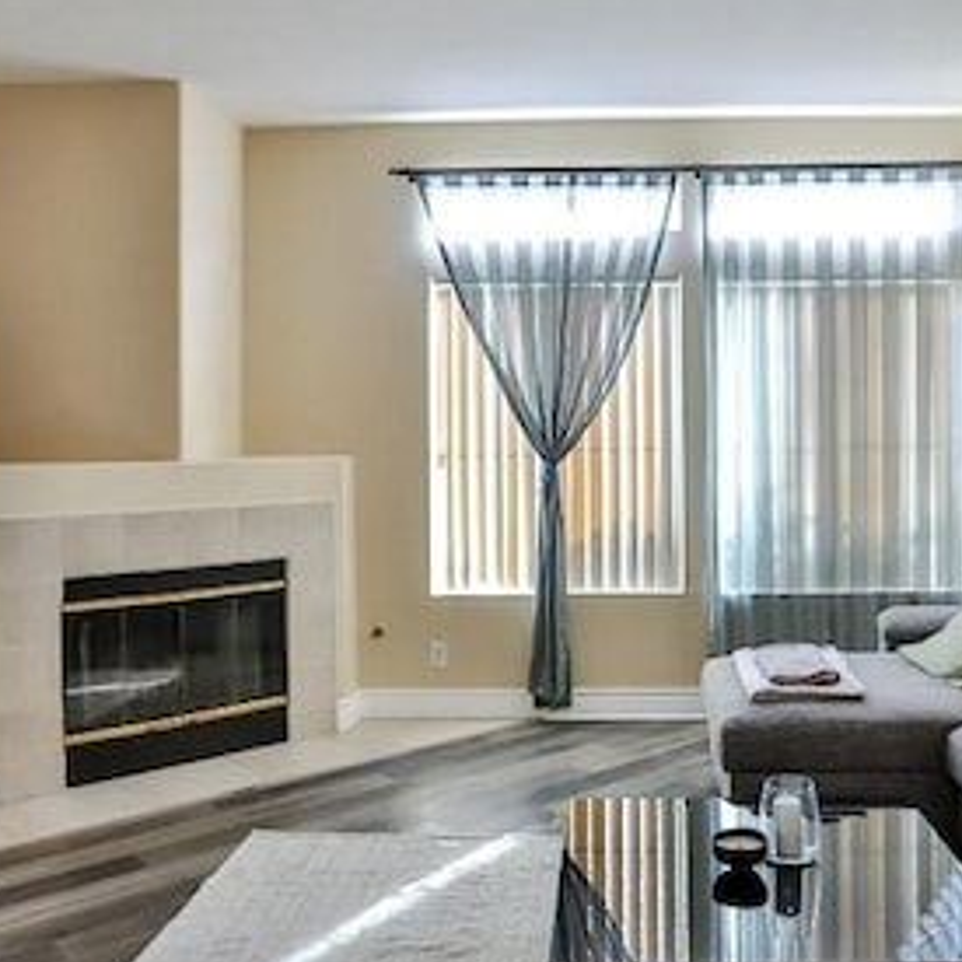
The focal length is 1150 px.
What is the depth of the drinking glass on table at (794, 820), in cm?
253.9
